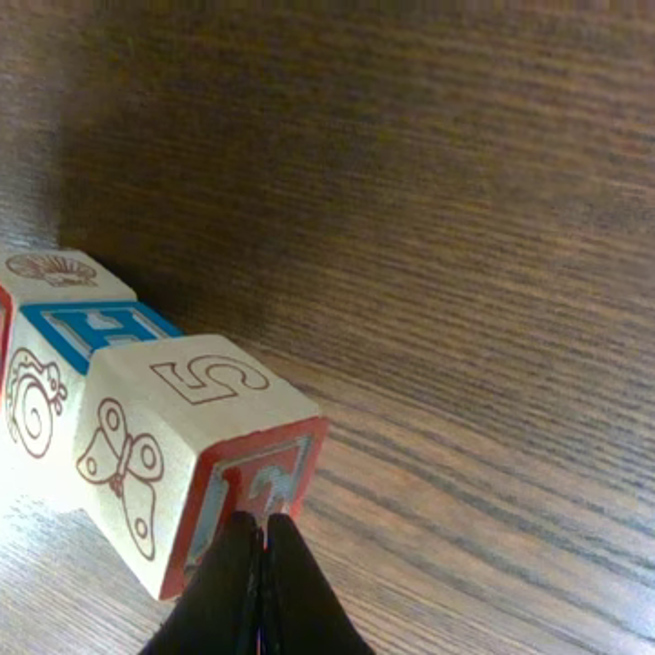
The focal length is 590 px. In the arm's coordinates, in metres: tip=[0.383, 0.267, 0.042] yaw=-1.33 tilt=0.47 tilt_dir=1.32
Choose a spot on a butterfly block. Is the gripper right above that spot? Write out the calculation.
Butterfly block: at (201, 430)
Where the gripper would land: (292, 494)
Offset right in the image ≈ -0.008 m
Offset up in the image ≈ 0.019 m
Image right, in the arm's axes = (cos(yaw), sin(yaw)) = (cos(-1.33), sin(-1.33)) = (0.238, -0.971)
Image up, in the arm's axes = (-sin(yaw), cos(yaw)) = (0.971, 0.238)
Move = offset right × image right + offset up × image up = -0.008 × (0.238, -0.971) + 0.019 × (0.971, 0.238) = (0.017, 0.012) m
New position = tip + move = (0.383, 0.267) + (0.017, 0.012) = (0.400, 0.279) m
Length of the move = √(0.017² + 0.012²) = 0.021 m
Lined up (within 0.02 m)? 0.021 ≥ 0.02, so no
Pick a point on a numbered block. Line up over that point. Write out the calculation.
Numbered block: at (11, 281)
Where the gripper would land: (292, 494)
Offset right in the image ≈ -0.067 m
Offset up in the image ≈ 0.036 m
Image right, in the arm's axes = (cos(yaw), sin(yaw)) = (cos(-1.33), sin(-1.33)) = (0.238, -0.971)
Image up, in the arm's axes = (-sin(yaw), cos(yaw)) = (0.971, 0.238)
Move = offset right × image right + offset up × image up = -0.067 × (0.238, -0.971) + 0.036 × (0.971, 0.238) = (0.019, 0.074) m
New position = tip + move = (0.383, 0.267) + (0.019, 0.074) = (0.402, 0.341) m
Length of the move = √(0.019² + 0.074²) = 0.076 m
Already lined up (within 0.02 m)? 0.076 ≥ 0.02, so no
